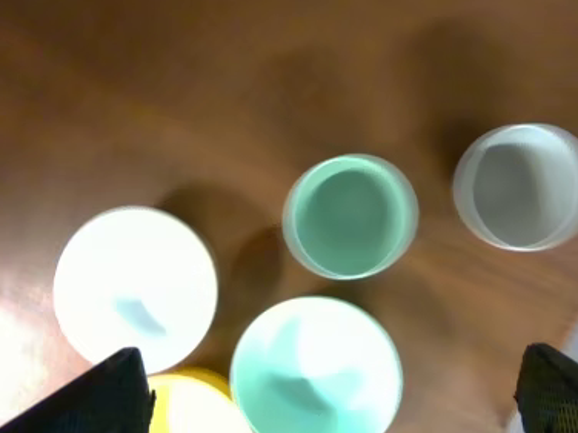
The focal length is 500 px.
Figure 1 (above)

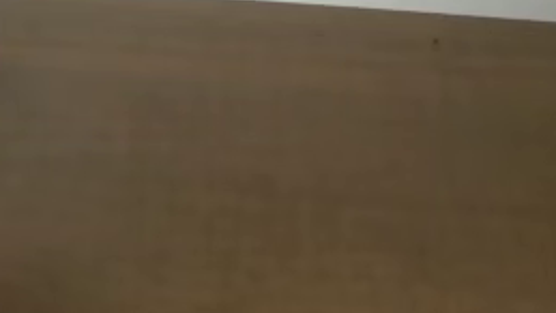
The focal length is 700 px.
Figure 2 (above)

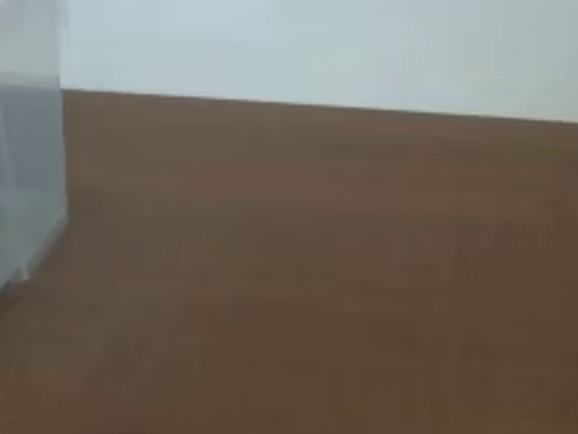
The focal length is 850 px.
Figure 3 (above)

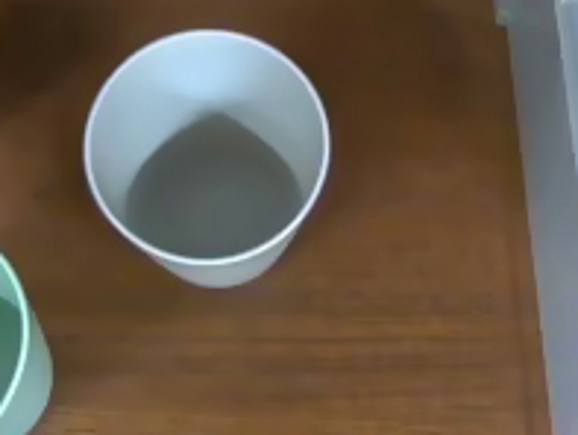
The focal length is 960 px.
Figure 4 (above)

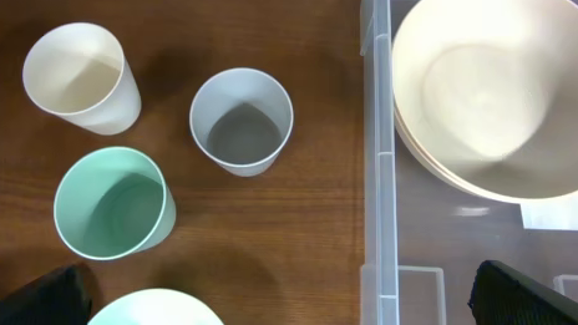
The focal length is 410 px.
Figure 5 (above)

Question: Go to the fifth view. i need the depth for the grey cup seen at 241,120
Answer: 37.5 centimetres

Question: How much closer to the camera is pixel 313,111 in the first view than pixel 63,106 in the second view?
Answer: 6.5 centimetres

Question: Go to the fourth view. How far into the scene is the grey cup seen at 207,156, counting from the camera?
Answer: 37.8 centimetres

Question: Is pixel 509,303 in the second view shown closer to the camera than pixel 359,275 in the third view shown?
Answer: Yes

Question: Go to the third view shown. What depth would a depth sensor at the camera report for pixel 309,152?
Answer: 56.1 centimetres

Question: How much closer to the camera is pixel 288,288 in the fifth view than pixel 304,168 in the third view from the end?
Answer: 19.3 centimetres

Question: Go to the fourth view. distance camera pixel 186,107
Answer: 34.8 centimetres

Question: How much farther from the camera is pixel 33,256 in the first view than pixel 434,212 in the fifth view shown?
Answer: 6.4 centimetres

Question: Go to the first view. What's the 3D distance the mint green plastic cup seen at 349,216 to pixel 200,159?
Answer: 12.7 centimetres

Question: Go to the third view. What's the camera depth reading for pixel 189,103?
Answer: 63.1 centimetres

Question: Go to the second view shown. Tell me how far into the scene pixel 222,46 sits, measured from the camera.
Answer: 53.9 centimetres

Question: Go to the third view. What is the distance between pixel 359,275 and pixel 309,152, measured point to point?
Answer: 14.4 centimetres

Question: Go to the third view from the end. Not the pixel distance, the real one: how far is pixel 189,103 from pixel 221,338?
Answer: 27.5 centimetres

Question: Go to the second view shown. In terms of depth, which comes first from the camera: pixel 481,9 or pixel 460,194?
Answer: Pixel 460,194

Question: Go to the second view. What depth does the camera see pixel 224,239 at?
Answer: 36.3 centimetres

